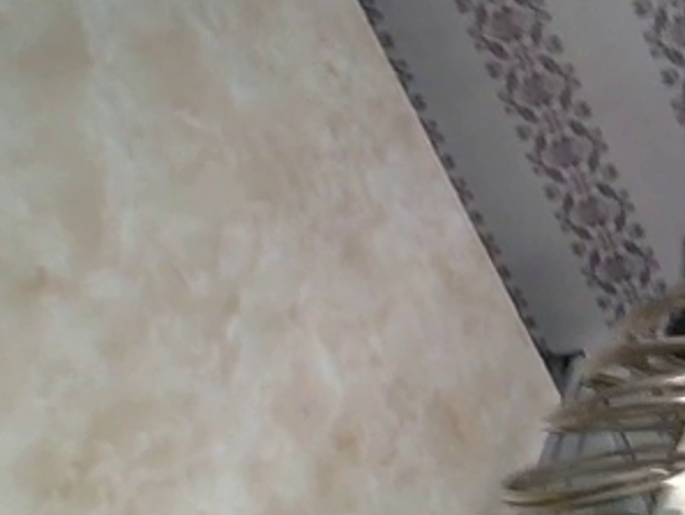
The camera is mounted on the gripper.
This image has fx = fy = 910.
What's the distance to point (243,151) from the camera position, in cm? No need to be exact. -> About 55 cm.
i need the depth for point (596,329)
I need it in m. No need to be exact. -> Approximately 0.84 m.
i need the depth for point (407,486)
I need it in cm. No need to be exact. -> Somewhere near 58 cm.
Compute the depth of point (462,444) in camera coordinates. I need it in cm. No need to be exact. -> Roughly 65 cm from the viewpoint.
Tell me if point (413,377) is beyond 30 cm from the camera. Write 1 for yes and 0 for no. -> 1
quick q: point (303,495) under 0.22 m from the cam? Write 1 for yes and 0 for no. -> 0
